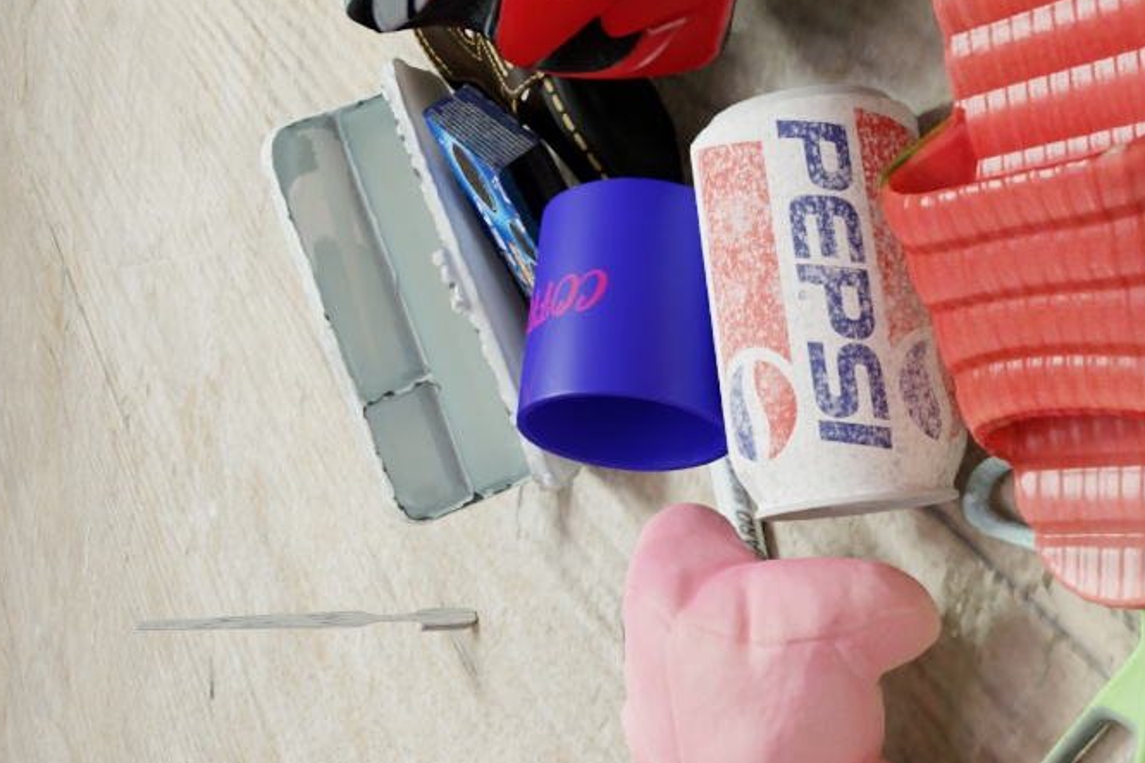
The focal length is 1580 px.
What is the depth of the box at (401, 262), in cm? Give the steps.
Edge pixels: (392, 59), (545, 486)
Physical span ≈ 20.7 cm
Span in the image = sqrt((545 - 392)^2 + (486 - 59)^2) = 454 px
Distance = focal length * physical span / span in the image = 1580 * 20.7 / 454 = 72.0 cm
